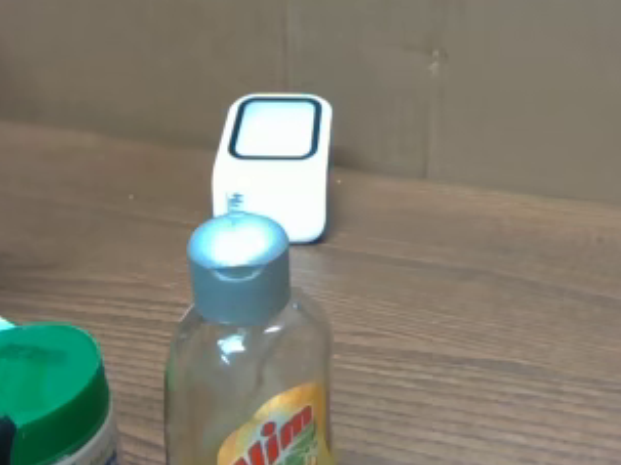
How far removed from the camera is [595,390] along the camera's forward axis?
37.1 cm

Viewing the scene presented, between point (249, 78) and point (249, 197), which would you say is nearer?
point (249, 197)

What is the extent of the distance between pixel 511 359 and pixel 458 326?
0.044 metres

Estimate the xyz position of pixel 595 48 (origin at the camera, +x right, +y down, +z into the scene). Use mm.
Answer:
(240, -155, 533)

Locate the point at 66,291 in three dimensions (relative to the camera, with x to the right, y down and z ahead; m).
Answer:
(-0.170, 0.041, 0.485)

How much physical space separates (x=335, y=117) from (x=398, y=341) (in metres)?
0.305

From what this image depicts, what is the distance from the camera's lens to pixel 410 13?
1.915 feet

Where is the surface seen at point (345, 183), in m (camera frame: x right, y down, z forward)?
(0.035, -0.048, 0.639)

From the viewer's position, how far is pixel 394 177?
0.652 metres

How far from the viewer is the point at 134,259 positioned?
20.65 inches

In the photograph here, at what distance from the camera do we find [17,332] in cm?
29.8

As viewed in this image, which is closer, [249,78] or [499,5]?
[499,5]

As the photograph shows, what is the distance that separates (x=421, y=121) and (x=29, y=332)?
426 millimetres

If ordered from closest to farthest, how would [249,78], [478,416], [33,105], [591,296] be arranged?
[478,416], [591,296], [249,78], [33,105]

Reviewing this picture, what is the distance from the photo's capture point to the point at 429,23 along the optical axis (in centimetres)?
58.1

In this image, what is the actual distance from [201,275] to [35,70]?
700mm

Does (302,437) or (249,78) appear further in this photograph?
(249,78)

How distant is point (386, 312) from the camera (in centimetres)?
44.7

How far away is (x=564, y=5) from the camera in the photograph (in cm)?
52.8

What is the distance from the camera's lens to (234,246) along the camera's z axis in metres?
0.200

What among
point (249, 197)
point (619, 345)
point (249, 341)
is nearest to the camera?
point (249, 341)

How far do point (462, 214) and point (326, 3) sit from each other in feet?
0.766
